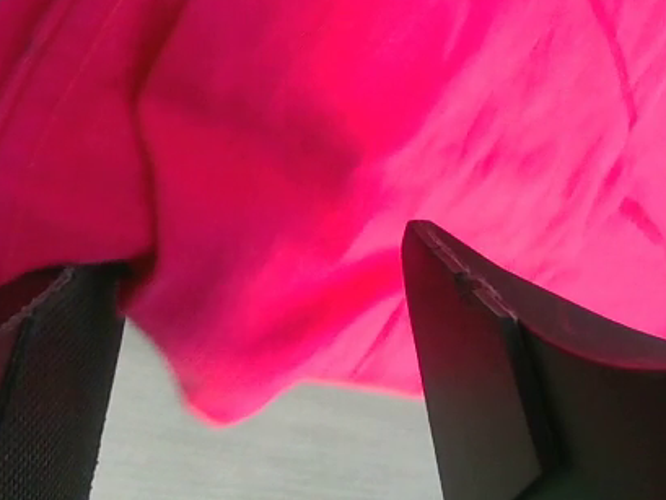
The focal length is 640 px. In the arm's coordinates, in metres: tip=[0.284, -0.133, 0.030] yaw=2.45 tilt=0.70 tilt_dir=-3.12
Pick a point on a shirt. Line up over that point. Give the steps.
Shirt: at (302, 137)
Where the gripper would land: (272, 236)
Error right in the image: about 0.013 m
Error up in the image: about 0.019 m
Image right, in the arm's axes = (cos(yaw), sin(yaw)) = (cos(2.45), sin(2.45)) = (-0.770, 0.638)
Image up, in the arm's axes = (-sin(yaw), cos(yaw)) = (-0.638, -0.770)
Move = error right * image right + error up * image up = 0.013 * (-0.770, 0.638) + 0.019 * (-0.638, -0.770) = (-0.022, -0.006) m
New position = tip + move = (0.284, -0.133) + (-0.022, -0.006) = (0.262, -0.139) m
Length of the move = sqrt((-0.022)^2 + (-0.006)^2) = 0.023 m
Lined up already (within 0.02 m)? 0.023 >= 0.02, so no
